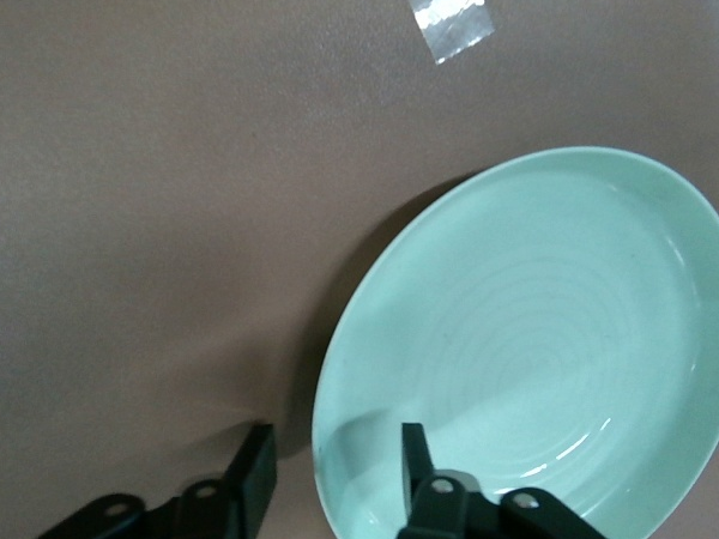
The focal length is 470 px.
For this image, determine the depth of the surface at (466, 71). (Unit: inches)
~6 in
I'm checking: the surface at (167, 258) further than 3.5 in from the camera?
yes
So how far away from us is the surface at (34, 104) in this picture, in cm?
~12 cm
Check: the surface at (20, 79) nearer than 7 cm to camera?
no
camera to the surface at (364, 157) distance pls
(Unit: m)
~0.15 m
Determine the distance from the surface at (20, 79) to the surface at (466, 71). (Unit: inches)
~5 in
